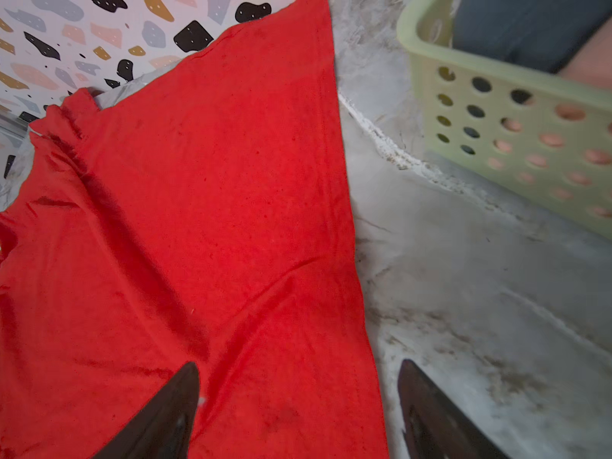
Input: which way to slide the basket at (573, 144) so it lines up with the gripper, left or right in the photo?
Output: left
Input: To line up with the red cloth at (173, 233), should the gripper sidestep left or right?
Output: left
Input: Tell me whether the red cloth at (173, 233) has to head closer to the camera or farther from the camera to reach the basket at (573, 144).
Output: closer
